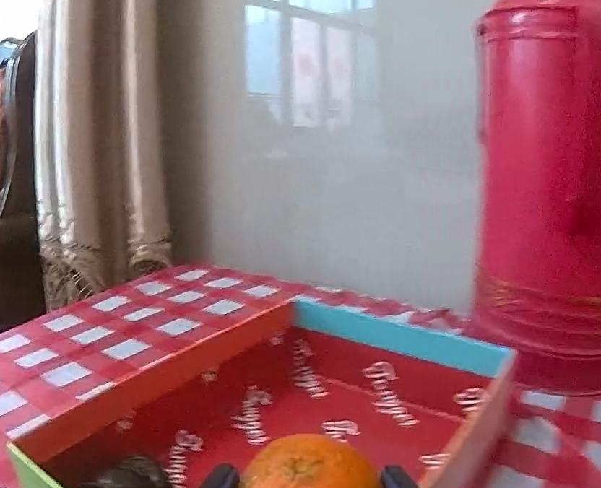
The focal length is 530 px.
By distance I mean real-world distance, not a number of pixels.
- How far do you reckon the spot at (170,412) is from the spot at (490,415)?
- 19 cm
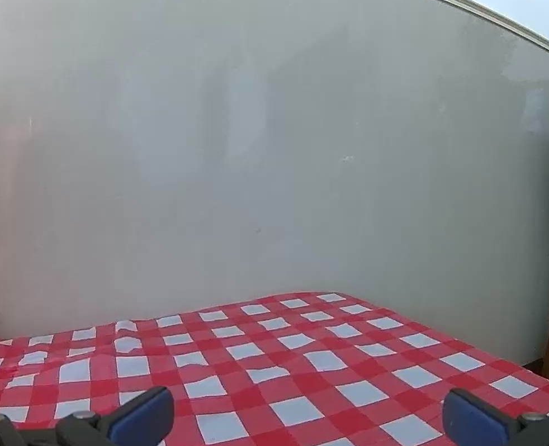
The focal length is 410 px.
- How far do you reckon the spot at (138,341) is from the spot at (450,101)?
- 66 cm
